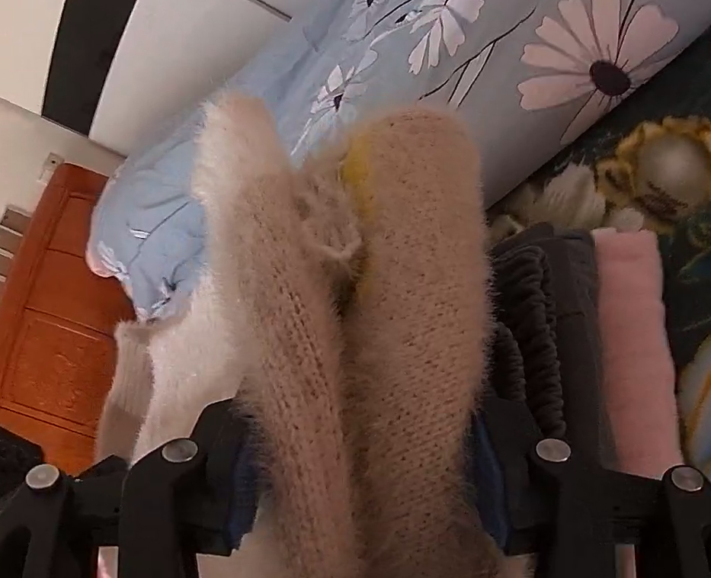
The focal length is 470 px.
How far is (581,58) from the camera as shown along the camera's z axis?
26.9cm

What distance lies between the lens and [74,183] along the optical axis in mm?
1687

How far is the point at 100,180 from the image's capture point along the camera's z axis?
174.7 cm

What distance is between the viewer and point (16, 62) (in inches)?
57.94

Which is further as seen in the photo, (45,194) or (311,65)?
(45,194)

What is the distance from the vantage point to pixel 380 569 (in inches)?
3.69

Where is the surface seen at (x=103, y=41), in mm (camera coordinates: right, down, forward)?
(-999, -939, 1443)

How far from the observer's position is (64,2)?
126.3cm

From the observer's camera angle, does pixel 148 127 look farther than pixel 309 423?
Yes

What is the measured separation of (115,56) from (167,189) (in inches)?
35.72

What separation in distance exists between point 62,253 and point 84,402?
0.581 m

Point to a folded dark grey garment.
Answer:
(539,321)

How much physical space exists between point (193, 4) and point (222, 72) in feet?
1.011

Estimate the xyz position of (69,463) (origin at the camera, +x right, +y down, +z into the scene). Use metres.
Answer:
(-0.962, 0.614, 1.293)

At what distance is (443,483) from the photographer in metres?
0.093

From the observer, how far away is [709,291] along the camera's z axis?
20.3 cm

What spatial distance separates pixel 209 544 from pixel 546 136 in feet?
1.081

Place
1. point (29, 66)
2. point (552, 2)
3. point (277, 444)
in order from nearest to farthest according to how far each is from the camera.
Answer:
point (277, 444)
point (552, 2)
point (29, 66)
